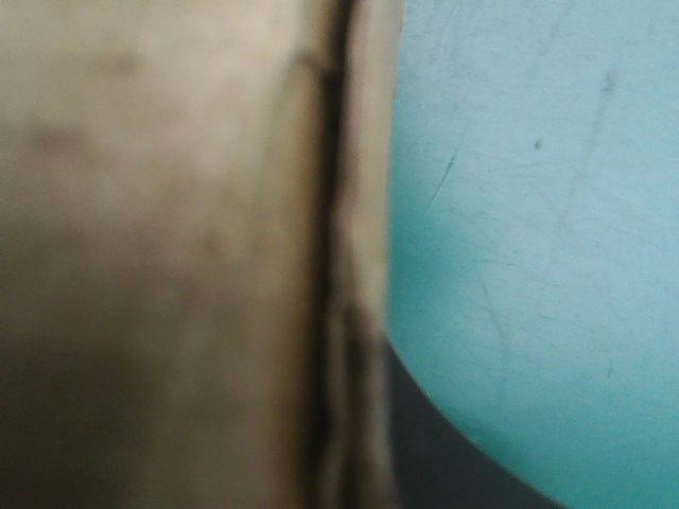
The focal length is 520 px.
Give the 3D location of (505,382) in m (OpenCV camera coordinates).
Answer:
(0.075, 0.068, 0.236)

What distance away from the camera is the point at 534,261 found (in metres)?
0.23

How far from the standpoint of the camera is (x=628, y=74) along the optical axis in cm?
22.0

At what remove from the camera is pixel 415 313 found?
0.24 meters

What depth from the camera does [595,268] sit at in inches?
8.96

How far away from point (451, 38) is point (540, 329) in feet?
0.44

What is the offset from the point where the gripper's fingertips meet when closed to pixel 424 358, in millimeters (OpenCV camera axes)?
(38, 27, 117)

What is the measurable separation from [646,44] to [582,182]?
0.201 feet

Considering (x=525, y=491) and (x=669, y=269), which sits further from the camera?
(x=669, y=269)

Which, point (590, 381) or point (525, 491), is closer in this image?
point (525, 491)

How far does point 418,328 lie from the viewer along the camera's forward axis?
239 millimetres

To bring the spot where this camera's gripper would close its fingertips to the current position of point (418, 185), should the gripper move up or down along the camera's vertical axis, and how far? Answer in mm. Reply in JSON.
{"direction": "up", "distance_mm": 52}

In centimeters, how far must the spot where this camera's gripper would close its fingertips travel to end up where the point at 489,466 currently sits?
5.6

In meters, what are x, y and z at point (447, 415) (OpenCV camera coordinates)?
(0.050, 0.085, 0.240)

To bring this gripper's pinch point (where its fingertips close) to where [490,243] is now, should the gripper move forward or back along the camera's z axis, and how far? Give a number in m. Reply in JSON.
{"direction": "forward", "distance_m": 0.110}

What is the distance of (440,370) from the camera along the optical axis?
0.24 m

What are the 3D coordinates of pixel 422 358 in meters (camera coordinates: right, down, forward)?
(0.038, 0.059, 0.240)

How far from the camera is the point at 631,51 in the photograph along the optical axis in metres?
0.22

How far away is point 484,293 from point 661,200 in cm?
8.2

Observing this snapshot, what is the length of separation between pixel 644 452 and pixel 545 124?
15.0 centimetres

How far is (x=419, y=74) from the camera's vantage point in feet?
0.76

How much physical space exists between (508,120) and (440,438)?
0.589 feet

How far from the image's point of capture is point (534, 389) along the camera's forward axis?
0.23 metres

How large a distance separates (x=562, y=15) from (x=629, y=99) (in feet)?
0.15
